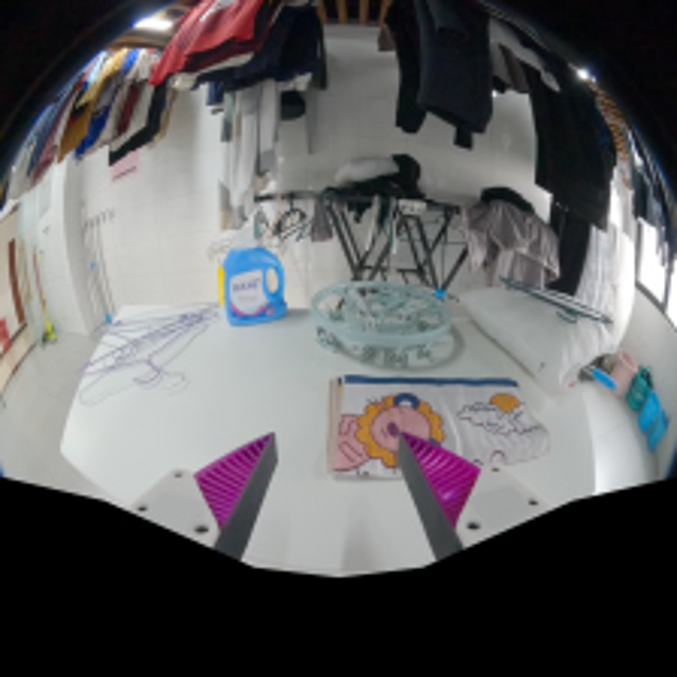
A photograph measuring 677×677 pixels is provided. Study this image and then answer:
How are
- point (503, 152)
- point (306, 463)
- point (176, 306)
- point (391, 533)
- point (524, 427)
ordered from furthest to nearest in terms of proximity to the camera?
1. point (503, 152)
2. point (176, 306)
3. point (524, 427)
4. point (306, 463)
5. point (391, 533)

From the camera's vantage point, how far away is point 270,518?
0.23 m

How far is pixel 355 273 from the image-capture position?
1231 millimetres

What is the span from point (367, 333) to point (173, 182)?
185.6cm

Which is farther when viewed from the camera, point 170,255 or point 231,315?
point 170,255

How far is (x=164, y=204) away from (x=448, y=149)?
199.4 cm

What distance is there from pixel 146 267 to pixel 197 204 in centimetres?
71.4

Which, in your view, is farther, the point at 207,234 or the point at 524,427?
the point at 207,234

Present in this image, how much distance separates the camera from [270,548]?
0.20 metres

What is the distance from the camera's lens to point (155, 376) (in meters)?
0.43

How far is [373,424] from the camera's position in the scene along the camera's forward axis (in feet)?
1.17

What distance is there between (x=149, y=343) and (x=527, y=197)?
2281mm

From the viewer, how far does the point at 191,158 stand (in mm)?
1266

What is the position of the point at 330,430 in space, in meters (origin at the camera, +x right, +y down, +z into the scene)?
(-0.011, 0.130, 0.356)

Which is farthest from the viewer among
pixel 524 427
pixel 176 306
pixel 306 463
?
pixel 176 306

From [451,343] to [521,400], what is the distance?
0.23 metres

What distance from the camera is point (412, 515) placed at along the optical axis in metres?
0.24

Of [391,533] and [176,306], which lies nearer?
[391,533]

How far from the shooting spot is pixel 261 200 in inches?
40.52

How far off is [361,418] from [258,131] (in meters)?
1.08

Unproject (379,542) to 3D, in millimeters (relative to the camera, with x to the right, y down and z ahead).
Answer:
(42, 214, 211)

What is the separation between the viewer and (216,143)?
1.23m

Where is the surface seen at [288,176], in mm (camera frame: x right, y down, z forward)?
(-309, -989, 1392)
